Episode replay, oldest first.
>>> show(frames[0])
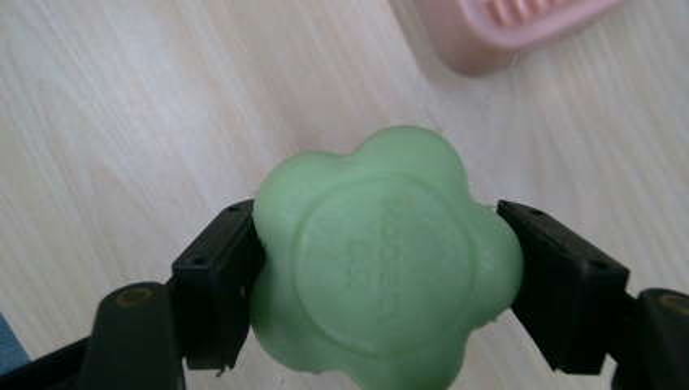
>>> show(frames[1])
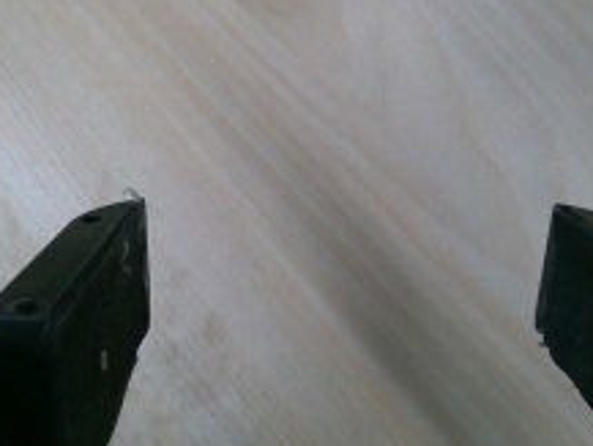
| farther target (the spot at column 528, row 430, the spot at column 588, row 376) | the spot at column 528, row 430 |
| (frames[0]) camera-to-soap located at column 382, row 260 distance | 6.7 centimetres |
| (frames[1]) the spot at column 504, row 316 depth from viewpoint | 15.7 centimetres |
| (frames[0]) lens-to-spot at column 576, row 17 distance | 13.1 centimetres |
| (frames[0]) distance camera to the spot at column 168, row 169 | 16.0 centimetres |
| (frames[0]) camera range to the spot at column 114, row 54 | 15.5 centimetres |
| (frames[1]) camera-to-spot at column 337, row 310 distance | 16.1 centimetres |
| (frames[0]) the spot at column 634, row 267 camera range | 17.5 centimetres |
